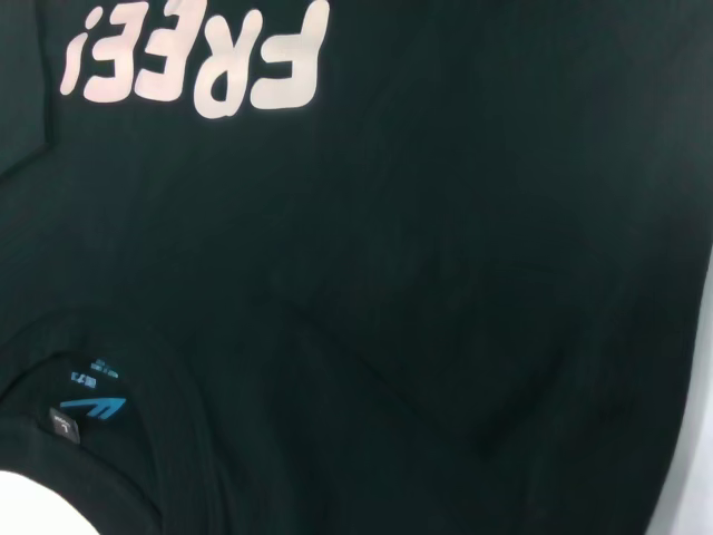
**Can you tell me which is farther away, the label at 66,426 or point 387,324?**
The label at 66,426 is further.

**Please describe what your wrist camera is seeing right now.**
I see a dark shirt spread over a white surface and filling most of the view. Large pale letters reading "FREE!" appear upside down near the top left. The neckline is at the lower left, with a small tag and some blue printing inside it.

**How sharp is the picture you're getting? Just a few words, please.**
Slightly soft and blurry

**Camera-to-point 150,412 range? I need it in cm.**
28.3 cm or so.

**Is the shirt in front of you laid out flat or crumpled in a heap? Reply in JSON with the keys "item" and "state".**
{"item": "shirt", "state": "laid out flat"}

